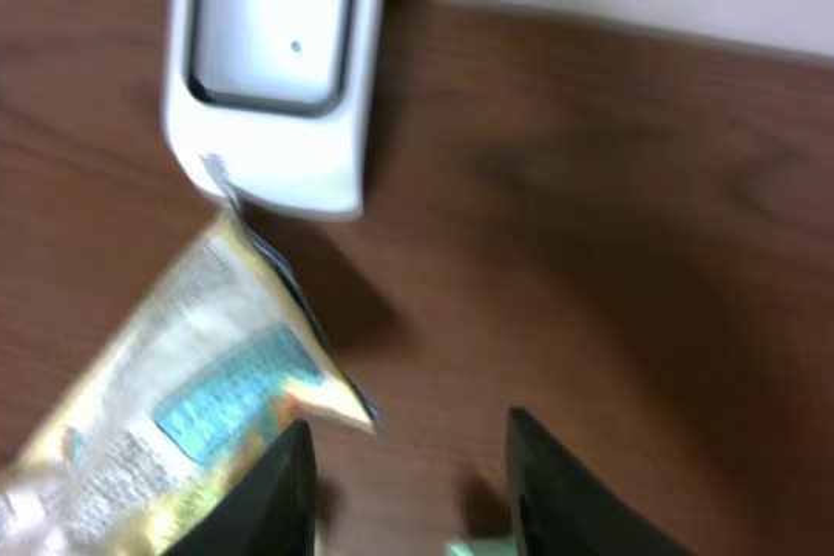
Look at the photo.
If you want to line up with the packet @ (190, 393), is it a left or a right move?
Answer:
left
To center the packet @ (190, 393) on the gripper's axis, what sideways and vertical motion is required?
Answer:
left 7.6 cm, then down 4.4 cm
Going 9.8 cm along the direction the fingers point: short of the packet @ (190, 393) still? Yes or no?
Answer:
no
